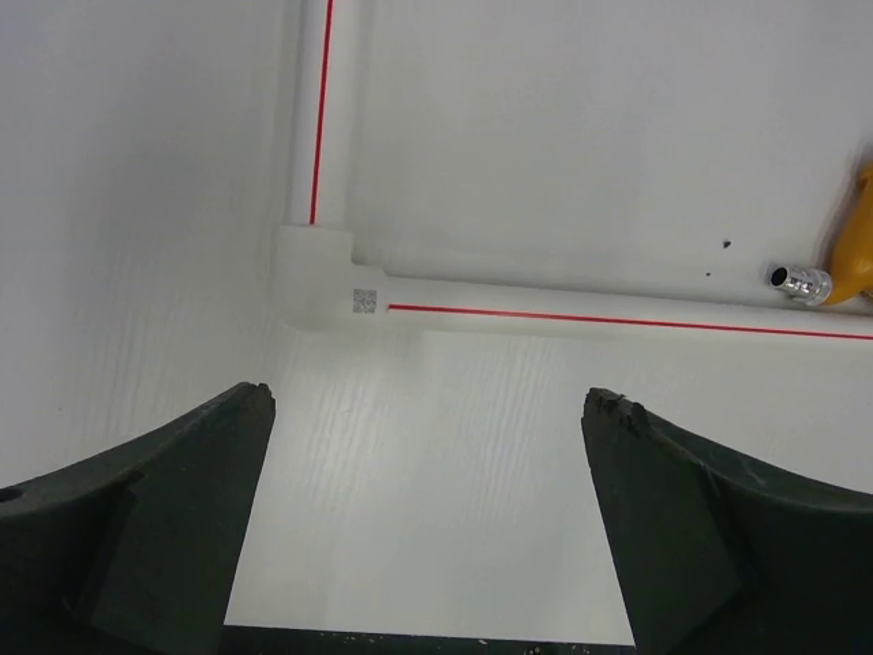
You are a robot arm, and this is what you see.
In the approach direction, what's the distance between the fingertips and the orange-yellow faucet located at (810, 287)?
0.146 meters

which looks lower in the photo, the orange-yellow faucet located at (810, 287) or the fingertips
The fingertips

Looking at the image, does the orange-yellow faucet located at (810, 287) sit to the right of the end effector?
Yes

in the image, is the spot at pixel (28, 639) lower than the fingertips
Yes

